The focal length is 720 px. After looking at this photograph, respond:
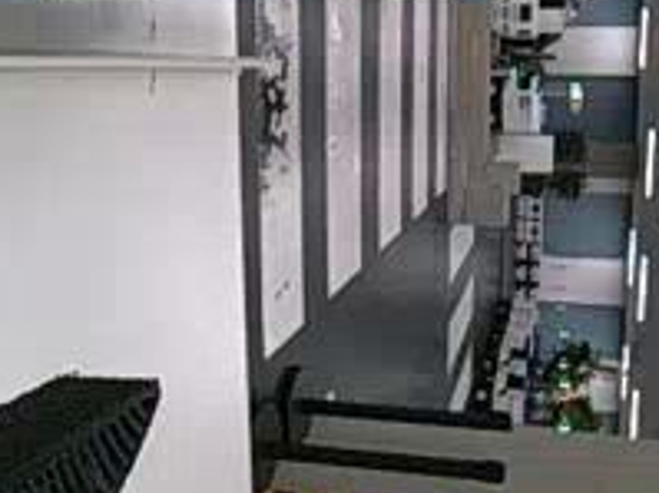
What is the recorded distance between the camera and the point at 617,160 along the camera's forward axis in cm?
1175.3

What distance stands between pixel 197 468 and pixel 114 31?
362 mm

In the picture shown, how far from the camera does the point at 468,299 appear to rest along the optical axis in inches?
332.22

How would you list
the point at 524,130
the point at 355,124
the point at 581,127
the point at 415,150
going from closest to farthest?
1. the point at 355,124
2. the point at 415,150
3. the point at 524,130
4. the point at 581,127

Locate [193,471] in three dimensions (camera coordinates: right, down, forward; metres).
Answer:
(-0.110, 0.186, 0.635)

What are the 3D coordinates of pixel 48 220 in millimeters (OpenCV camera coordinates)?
(-163, -17, 445)

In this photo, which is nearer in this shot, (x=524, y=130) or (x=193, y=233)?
(x=193, y=233)

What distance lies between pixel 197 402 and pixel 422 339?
5.269 meters

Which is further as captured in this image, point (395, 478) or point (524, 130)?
point (524, 130)

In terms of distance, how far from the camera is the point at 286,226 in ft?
9.329

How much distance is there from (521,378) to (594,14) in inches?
247.50

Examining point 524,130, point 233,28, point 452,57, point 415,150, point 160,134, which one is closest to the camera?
point 160,134

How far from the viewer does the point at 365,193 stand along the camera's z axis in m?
3.922

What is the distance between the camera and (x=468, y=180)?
6927mm

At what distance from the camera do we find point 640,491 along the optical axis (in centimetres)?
262.6

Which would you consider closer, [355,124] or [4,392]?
[4,392]

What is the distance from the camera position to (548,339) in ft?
42.305

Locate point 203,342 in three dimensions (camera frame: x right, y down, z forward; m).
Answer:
(-0.103, 0.080, 0.635)

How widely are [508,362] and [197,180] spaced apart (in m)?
9.949

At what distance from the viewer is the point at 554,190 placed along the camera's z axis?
12393mm

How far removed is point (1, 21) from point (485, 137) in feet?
24.572

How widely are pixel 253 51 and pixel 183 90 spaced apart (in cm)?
194.6

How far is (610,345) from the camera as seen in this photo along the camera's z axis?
12.341m
